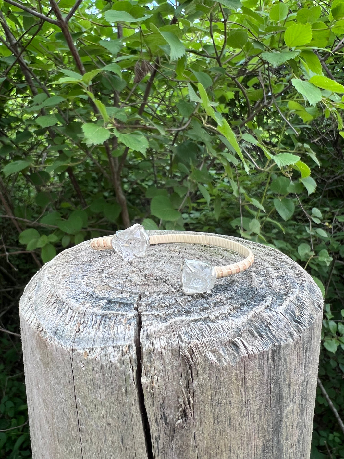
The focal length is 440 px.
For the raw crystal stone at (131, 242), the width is 1.3 cm.
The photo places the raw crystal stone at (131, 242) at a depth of 18.7 cm.
